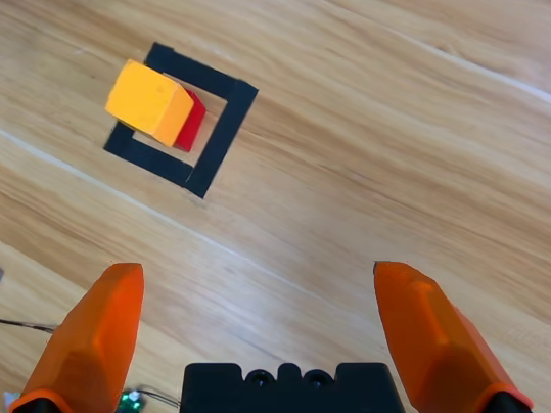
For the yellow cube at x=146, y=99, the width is 5.3 centimeters.
